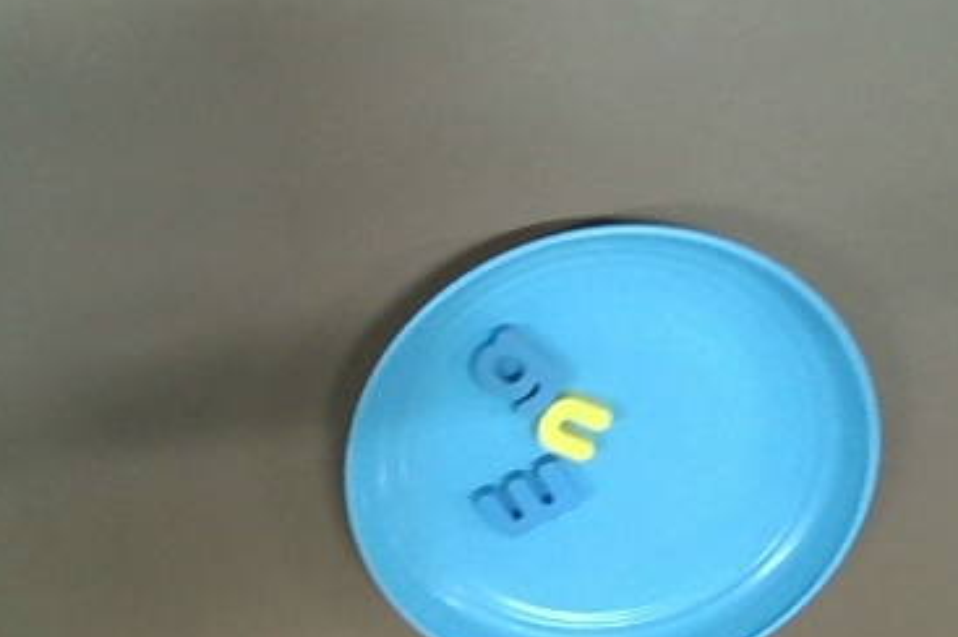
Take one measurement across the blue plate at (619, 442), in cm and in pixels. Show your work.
Real size ≈ 19.5 cm
Edge pixels: (348, 456), (878, 456)
Size in the image = 878 − 348 = 530 px
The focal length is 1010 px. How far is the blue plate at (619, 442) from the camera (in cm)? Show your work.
Distance = focal length × real size ÷ size in the image = 1010 × 19.5 ÷ 530 = 37.2 cm
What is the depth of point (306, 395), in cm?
38.2
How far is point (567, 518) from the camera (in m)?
0.405
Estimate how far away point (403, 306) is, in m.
0.367
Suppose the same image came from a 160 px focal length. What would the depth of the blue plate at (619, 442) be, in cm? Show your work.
Distance = focal length × real size ÷ size in the image = 160 × 19.5 ÷ 530 = 5.9 cm
